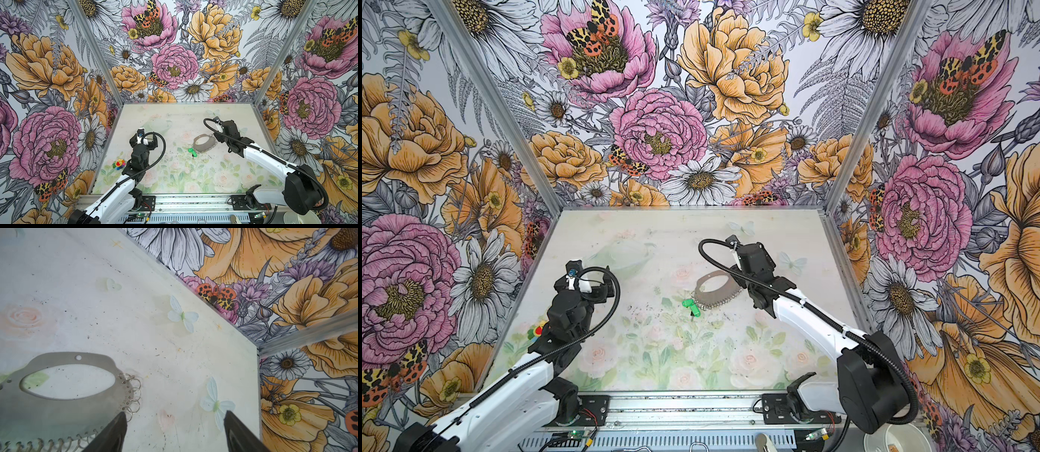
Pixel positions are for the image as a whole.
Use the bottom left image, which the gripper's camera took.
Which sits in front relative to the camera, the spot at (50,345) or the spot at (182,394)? the spot at (50,345)
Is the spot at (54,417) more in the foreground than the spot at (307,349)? yes
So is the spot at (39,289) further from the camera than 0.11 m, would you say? yes
